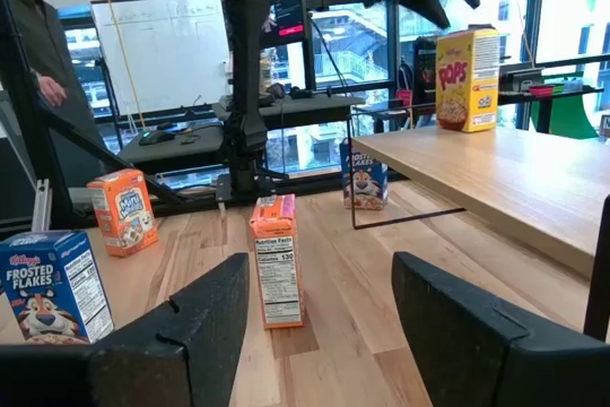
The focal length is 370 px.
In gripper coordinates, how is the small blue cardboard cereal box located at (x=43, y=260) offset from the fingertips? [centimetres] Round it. Move the gripper 24 cm left, 11 cm down and 20 cm forward.
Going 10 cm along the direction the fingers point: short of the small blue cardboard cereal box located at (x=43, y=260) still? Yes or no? yes
